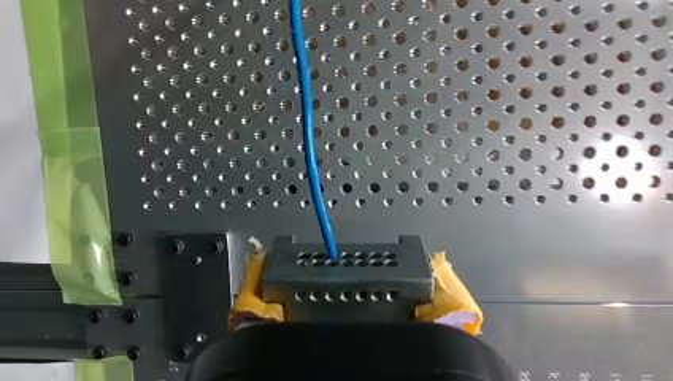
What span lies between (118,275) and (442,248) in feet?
0.805

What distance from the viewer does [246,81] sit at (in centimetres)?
33.7

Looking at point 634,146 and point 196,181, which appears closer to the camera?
point 634,146

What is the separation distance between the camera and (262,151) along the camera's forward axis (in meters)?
0.342

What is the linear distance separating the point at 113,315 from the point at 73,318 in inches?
1.71

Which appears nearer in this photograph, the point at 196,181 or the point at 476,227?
the point at 476,227

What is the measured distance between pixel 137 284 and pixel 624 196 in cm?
35.1

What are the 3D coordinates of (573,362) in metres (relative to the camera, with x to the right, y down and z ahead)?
(0.161, 0.109, 0.329)

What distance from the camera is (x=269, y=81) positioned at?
33.5cm

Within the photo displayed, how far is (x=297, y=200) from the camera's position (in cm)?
34.2

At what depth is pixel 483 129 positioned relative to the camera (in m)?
0.319

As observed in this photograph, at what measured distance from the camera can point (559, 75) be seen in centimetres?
30.9

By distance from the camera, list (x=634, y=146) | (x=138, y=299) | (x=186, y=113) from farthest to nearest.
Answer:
1. (x=138, y=299)
2. (x=186, y=113)
3. (x=634, y=146)

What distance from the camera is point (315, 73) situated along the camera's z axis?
13.08 inches

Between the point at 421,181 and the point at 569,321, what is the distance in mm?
138

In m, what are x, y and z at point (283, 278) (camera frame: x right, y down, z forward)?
(-0.014, 0.019, 0.119)

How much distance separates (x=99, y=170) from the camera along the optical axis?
0.360 metres

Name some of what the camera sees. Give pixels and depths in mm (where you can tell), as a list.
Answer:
- holed table [491,102]: 317 mm
- blue cable [311,159]
